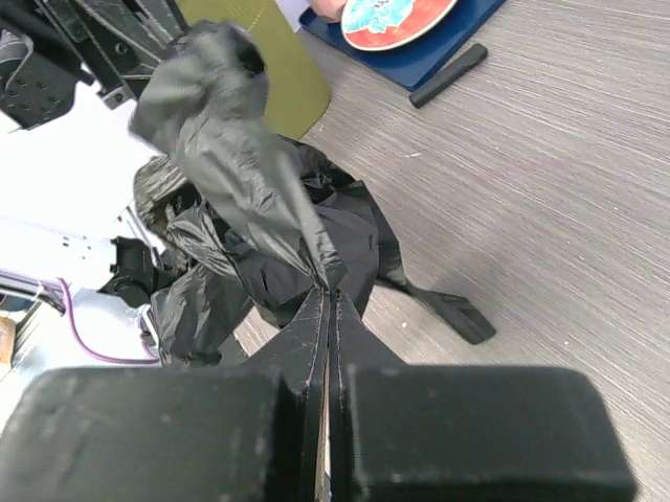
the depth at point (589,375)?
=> 38.9 cm
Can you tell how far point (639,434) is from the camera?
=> 35.7 cm
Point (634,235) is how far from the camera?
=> 41.1 cm
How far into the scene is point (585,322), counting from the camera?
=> 40.6 cm
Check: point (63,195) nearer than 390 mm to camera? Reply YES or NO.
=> NO
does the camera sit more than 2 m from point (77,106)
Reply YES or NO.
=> NO
